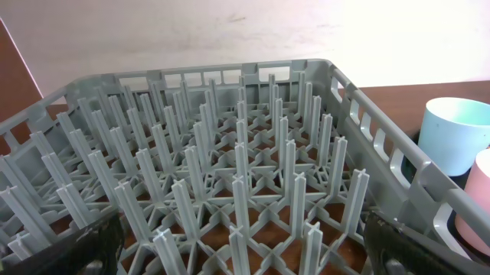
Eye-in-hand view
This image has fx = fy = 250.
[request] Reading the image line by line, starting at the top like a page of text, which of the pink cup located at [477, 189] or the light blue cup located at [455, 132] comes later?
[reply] the pink cup
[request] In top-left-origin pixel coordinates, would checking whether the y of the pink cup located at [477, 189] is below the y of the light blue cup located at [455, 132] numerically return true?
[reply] no
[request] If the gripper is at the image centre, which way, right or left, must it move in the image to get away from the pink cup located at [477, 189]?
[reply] left
